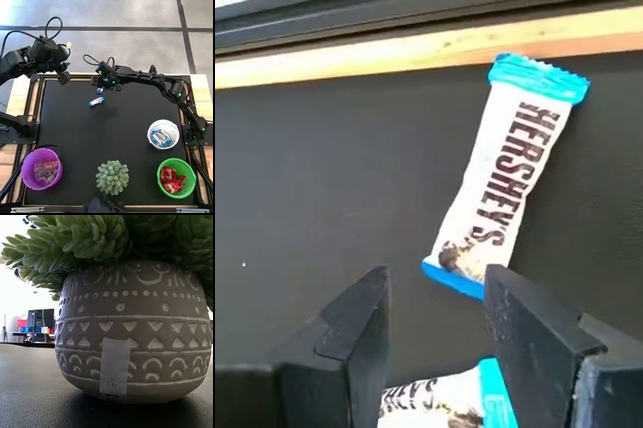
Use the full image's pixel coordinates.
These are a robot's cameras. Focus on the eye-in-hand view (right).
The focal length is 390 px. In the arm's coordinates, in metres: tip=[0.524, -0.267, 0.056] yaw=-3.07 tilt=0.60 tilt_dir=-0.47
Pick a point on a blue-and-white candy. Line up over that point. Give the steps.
Blue-and-white candy: pixel (428, 392)
Where the gripper would land: (485, 260)
Gap right in the image ~ -0.022 m
Gap up in the image ~ -0.056 m
Image right, in the arm's axes = (cos(yaw), sin(yaw)) = (cos(-3.07), sin(-3.07)) = (-0.997, -0.072)
Image up, in the arm's axes = (-sin(yaw), cos(yaw)) = (0.072, -0.997)
Move = gap right * image right + gap up * image up = -0.022 * (-0.997, -0.072) + (-0.056) * (0.072, -0.997) = (0.018, 0.057) m
New position = tip + move = (0.524, -0.267) + (0.018, 0.057) = (0.542, -0.210) m
Length of the move = sqrt(0.018**2 + 0.057**2) = 0.060 m
Already lined up (within 0.02 m)? 0.060 >= 0.02, so no
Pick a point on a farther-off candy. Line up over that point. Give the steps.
Farther-off candy: pixel (501, 179)
Where the gripper would land: (485, 260)
Gap right in the image ~ 0.006 m
Gap up in the image ~ 0.030 m
Image right, in the arm's axes = (cos(yaw), sin(yaw)) = (cos(-3.07), sin(-3.07)) = (-0.997, -0.072)
Image up, in the arm's axes = (-sin(yaw), cos(yaw)) = (0.072, -0.997)
Move = gap right * image right + gap up * image up = 0.006 * (-0.997, -0.072) + 0.030 * (0.072, -0.997) = (-0.004, -0.030) m
New position = tip + move = (0.524, -0.267) + (-0.004, -0.030) = (0.520, -0.297) m
Length of the move = sqrt((-0.004)**2 + (-0.030)**2) = 0.030 m
Already lined up (within 0.02 m)? 0.030 >= 0.02, so no
